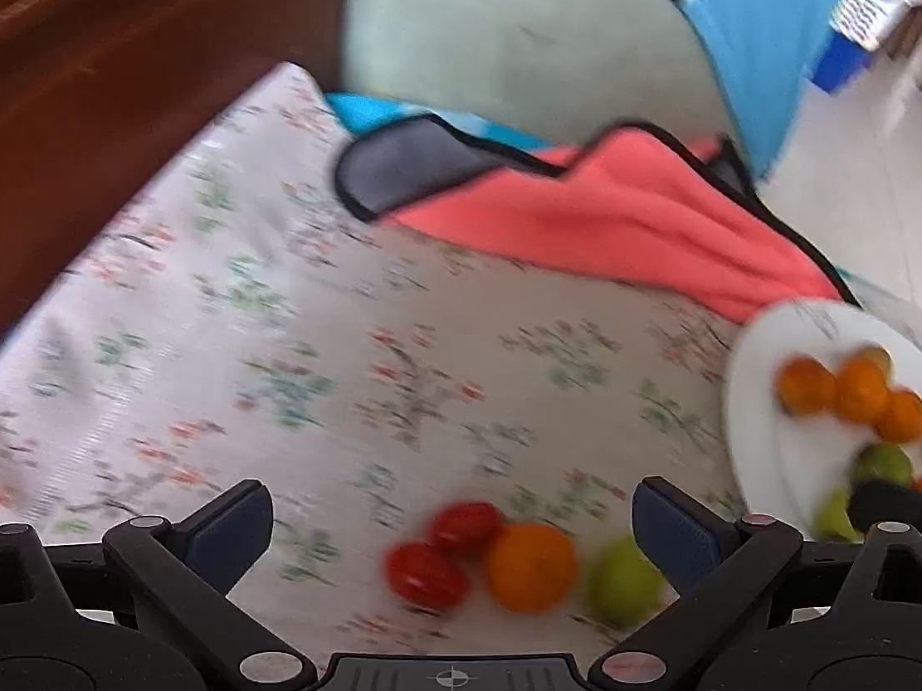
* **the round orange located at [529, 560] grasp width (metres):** 0.032
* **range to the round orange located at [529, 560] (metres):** 0.196
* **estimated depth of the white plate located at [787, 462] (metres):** 0.256
